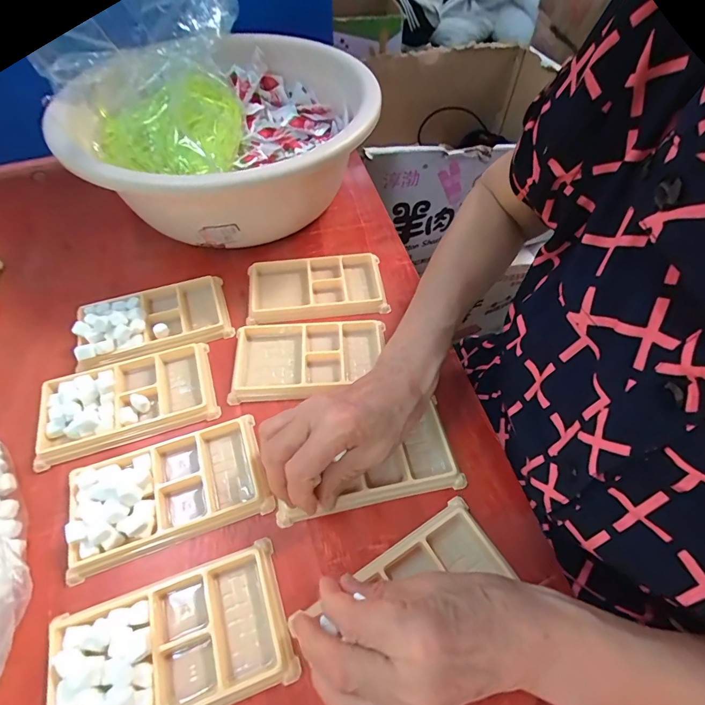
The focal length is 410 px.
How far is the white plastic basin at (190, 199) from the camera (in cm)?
45.1
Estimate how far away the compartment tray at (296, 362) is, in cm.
37.1
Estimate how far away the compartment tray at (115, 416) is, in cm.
34.2
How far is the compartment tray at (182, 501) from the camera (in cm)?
29.6
